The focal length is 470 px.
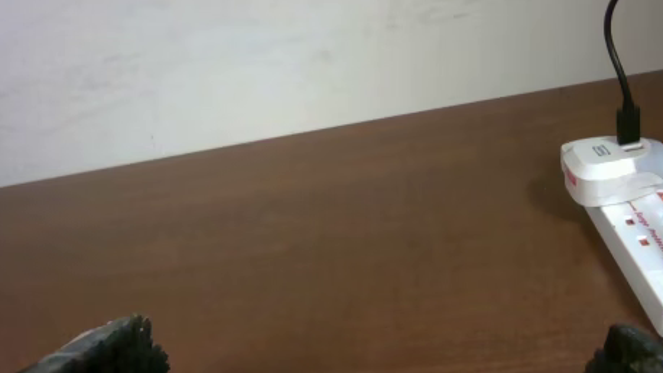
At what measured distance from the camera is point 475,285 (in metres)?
0.330

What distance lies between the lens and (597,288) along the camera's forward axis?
298mm

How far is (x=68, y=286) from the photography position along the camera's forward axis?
468 mm

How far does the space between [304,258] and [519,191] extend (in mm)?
201

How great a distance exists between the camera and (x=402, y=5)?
55.1cm

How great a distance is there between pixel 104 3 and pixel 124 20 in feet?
0.093

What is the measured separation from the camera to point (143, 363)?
95mm

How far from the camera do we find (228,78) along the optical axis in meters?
0.626

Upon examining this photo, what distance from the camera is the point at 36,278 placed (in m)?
0.499

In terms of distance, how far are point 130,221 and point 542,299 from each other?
0.444 metres

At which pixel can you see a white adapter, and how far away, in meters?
(616,171), 0.311 meters

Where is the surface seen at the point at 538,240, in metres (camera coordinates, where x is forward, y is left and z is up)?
(0.350, -0.160, -0.042)

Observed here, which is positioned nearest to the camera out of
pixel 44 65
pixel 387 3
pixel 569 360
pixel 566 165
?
pixel 569 360

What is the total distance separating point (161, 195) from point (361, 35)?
31.3 cm

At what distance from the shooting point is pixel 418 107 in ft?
2.022

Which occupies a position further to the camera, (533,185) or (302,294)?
(533,185)

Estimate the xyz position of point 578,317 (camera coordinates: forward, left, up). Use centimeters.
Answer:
(28.3, -15.6, -8.3)
